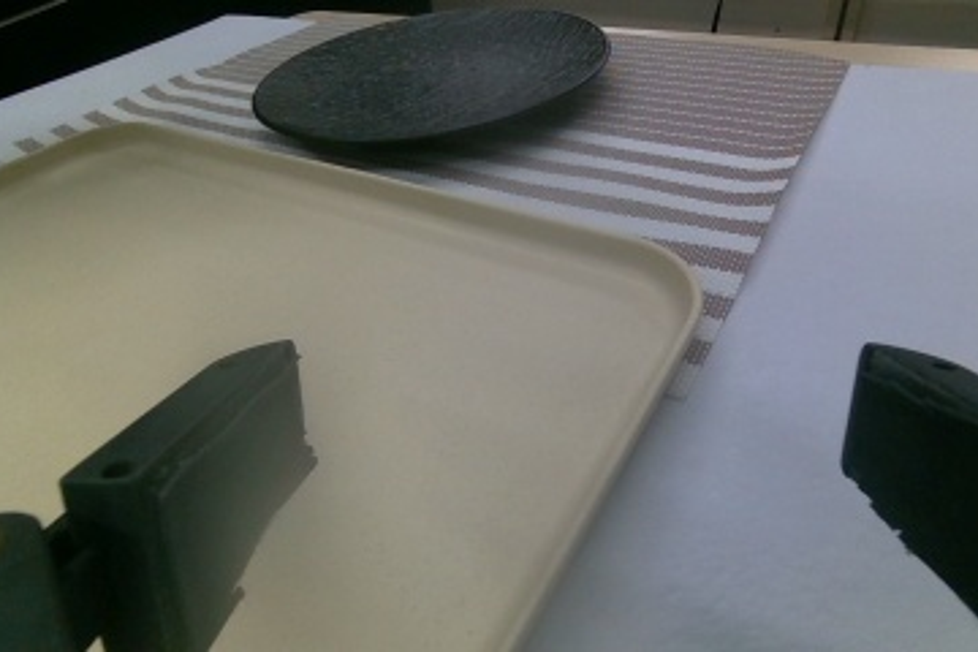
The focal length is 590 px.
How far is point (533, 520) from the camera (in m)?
0.146
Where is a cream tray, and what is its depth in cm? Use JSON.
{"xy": [281, 273], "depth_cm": 23.2}
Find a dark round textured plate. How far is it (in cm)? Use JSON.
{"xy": [436, 66], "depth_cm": 36.9}
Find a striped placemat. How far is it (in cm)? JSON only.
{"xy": [734, 150], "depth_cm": 26.7}
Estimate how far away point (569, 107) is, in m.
0.318
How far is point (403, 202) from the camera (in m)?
0.251
